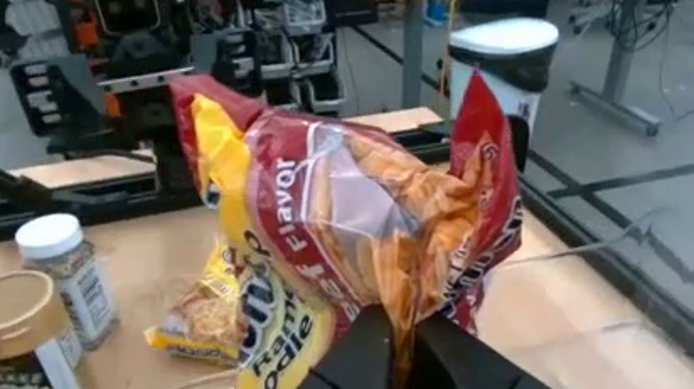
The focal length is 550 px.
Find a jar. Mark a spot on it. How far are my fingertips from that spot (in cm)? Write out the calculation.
Where the fingertips would meet: at (398, 326), depth ≈ 10.9 cm
Jar: at (56, 248), depth ≈ 41.2 cm
Ahead = object depth - fingertip depth = 41.2 - 10.9 = 30.3 cm
Right of the fingertips ≈ -23.0 cm
Down from the fingertips ≈ -0.7 cm
Total distance = √(ahead² + right² + down²) = √(30.3² + (-23.0)² + (-0.7)²) = 38.0 cm
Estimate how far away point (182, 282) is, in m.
0.533
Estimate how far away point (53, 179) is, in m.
0.708
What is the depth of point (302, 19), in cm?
212.3
